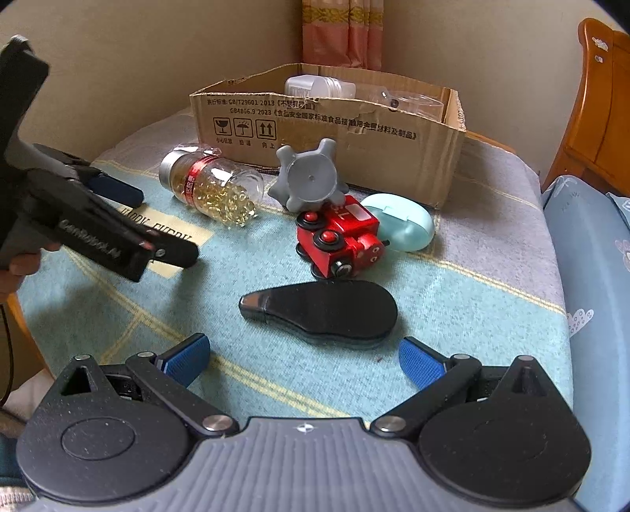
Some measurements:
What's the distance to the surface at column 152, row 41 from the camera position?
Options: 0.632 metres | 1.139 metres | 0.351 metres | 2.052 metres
0.351 metres
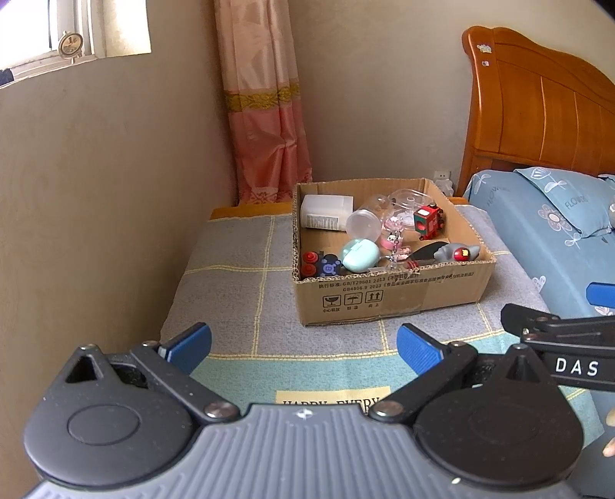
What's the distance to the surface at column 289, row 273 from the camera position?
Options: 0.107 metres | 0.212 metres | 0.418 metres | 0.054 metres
0.418 metres
